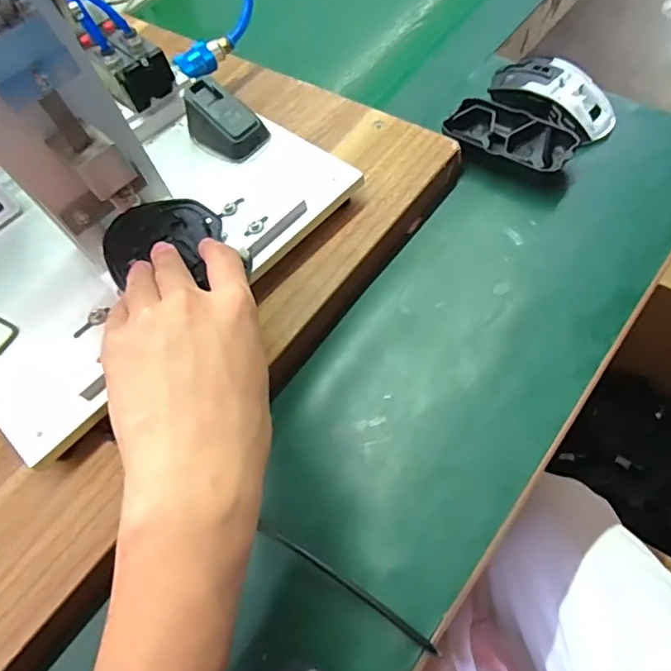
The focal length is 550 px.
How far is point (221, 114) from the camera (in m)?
0.434
